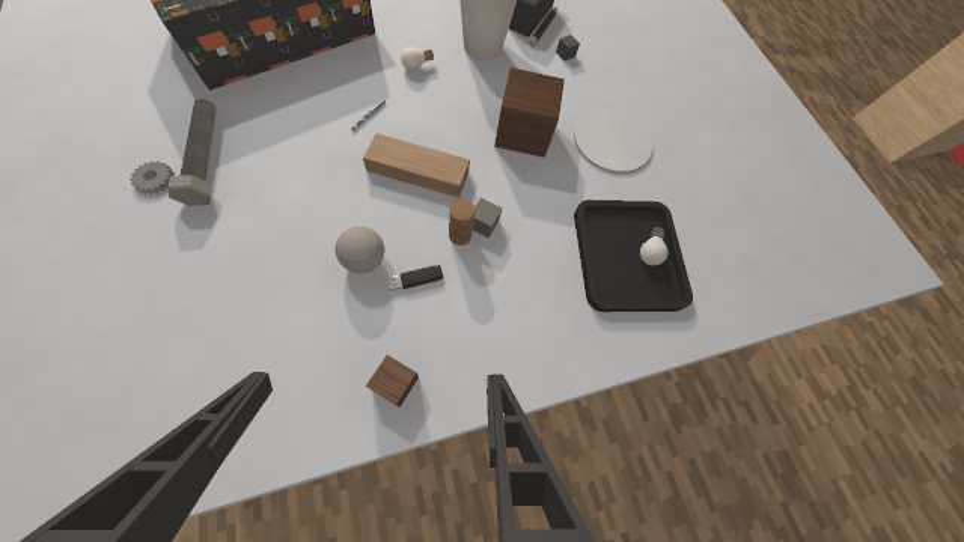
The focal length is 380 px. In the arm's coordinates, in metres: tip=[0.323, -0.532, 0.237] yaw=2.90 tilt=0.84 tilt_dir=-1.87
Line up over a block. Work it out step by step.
Block: pixel (485, 217)
Going straight down, the gripper lands at: (417, 411)
Error right in the picture ≈ 0.054 m
Error up in the picture ≈ 0.177 m
Picture right, in the arm's axes = (cos(yaw), sin(yaw)) = (cos(2.90), sin(2.90)) = (-0.971, 0.239)
Picture up, in the arm's axes = (-sin(yaw), cos(yaw)) = (-0.239, -0.971)
Move = error right × picture right + error up × picture up = 0.054 × (-0.971, 0.239) + 0.177 × (-0.239, -0.971) = (-0.095, -0.159) m
Target = tip + move = (0.323, -0.532) + (-0.095, -0.159) = (0.228, -0.691) m
Distance to move = √((-0.095)² + (-0.159)²) = 0.185 m
Lined up before the move (within 0.02 m)? 0.185 ≥ 0.02, so no
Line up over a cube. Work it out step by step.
Cube: pixel (393, 381)
Going straight down, the gripper lands at: (417, 411)
Error right in the picture ≈ -0.017 m
Error up in the picture ≈ 0.020 m
Picture right, in the arm's axes = (cos(yaw), sin(yaw)) = (cos(2.90), sin(2.90)) = (-0.971, 0.239)
Picture up, in the arm's axes = (-sin(yaw), cos(yaw)) = (-0.239, -0.971)
Move = error right × picture right + error up × picture up = -0.017 × (-0.971, 0.239) + 0.020 × (-0.239, -0.971) = (0.012, -0.023) m
Target = tip + move = (0.323, -0.532) + (0.012, -0.023) = (0.335, -0.555) m
Distance to move = √(0.012² + (-0.023)²) = 0.026 m
Lined up before the move (within 0.02 m)? 0.026 ≥ 0.02, so no
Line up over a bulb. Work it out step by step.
Bulb: pixel (654, 249)
Going straight down, the gripper lands at: (417, 411)
Error right in the picture ≈ 0.219 m
Error up in the picture ≈ 0.150 m
Picture right, in the arm's axes = (cos(yaw), sin(yaw)) = (cos(2.90), sin(2.90)) = (-0.971, 0.239)
Picture up, in the arm's axes = (-sin(yaw), cos(yaw)) = (-0.239, -0.971)
Move = error right × picture right + error up × picture up = 0.219 × (-0.971, 0.239) + 0.150 × (-0.239, -0.971) = (-0.248, -0.093) m
Target = tip + move = (0.323, -0.532) + (-0.248, -0.093) = (0.075, -0.625) m
Distance to move = √((-0.248)² + (-0.093)²) = 0.265 m
Lined up before the move (within 0.02 m)? 0.265 ≥ 0.02, so no
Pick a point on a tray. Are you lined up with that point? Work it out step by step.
Tray: pixel (621, 259)
Going straight down, the gripper lands at: (417, 411)
Error right in the picture ≈ 0.196 m
Error up in the picture ≈ 0.149 m
Picture right, in the arm's axes = (cos(yaw), sin(yaw)) = (cos(2.90), sin(2.90)) = (-0.971, 0.239)
Picture up, in the arm's axes = (-sin(yaw), cos(yaw)) = (-0.239, -0.971)
Move = error right × picture right + error up × picture up = 0.196 × (-0.971, 0.239) + 0.149 × (-0.239, -0.971) = (-0.226, -0.098) m
Target = tip + move = (0.323, -0.532) + (-0.226, -0.098) = (0.097, -0.630) m
Distance to move = √((-0.226)² + (-0.098)²) = 0.246 m
Lined up (within 0.02 m)? 0.246 ≥ 0.02, so no
